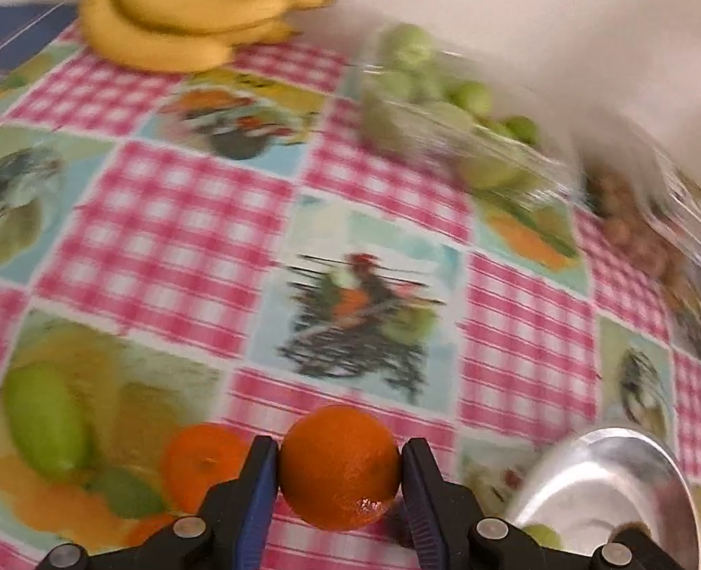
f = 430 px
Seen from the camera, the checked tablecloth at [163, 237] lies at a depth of 0.221 m.
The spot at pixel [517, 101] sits 0.359 m from the camera.
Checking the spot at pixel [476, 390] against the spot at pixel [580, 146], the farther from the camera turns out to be the spot at pixel [580, 146].
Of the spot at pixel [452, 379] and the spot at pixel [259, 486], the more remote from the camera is the spot at pixel [452, 379].
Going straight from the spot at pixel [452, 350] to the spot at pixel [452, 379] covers 0.018 m.
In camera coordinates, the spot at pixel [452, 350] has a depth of 0.243 m.
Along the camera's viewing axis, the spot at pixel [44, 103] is 0.246 m out.
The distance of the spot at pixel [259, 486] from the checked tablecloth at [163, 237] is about 0.176 m.
